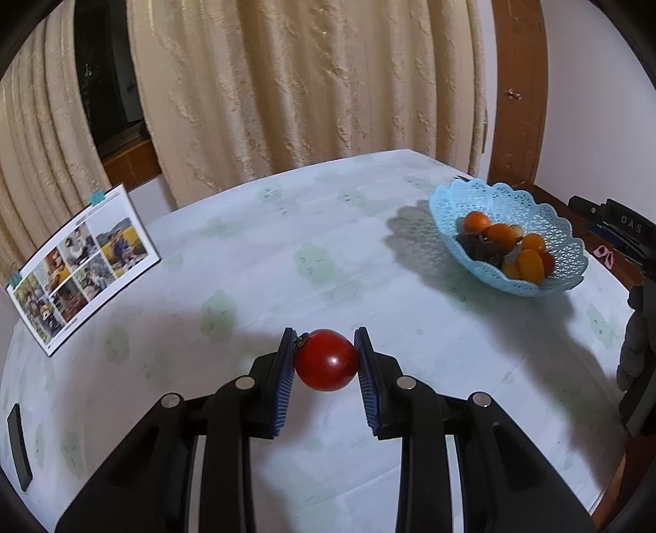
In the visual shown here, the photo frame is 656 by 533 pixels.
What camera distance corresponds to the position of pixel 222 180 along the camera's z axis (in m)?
0.610

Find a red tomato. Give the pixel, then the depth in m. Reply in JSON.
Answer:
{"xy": [326, 360], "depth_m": 0.101}

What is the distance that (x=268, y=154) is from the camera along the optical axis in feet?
2.216

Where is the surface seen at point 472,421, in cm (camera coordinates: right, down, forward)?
(4.2, 4.3, 5.4)

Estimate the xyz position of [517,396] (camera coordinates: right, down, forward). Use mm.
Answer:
(157, 103, 142)

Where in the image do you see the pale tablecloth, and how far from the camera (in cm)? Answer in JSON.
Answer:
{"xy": [287, 254], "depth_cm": 30.4}

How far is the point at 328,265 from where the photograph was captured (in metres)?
0.282

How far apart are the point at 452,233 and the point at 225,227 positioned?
326 mm

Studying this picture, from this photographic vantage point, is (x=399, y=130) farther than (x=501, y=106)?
No

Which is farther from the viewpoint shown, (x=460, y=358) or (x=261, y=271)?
(x=261, y=271)

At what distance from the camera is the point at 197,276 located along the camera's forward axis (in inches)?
11.61

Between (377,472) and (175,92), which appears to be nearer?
(377,472)

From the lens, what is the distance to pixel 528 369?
0.155 metres

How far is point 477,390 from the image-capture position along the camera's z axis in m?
0.157

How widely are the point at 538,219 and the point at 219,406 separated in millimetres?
398

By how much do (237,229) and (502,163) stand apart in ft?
5.658

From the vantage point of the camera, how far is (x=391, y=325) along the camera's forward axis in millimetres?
215

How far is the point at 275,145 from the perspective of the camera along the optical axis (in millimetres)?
628

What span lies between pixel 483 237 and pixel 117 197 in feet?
1.636

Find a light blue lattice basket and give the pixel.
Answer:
(545, 217)

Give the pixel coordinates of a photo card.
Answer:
(82,267)
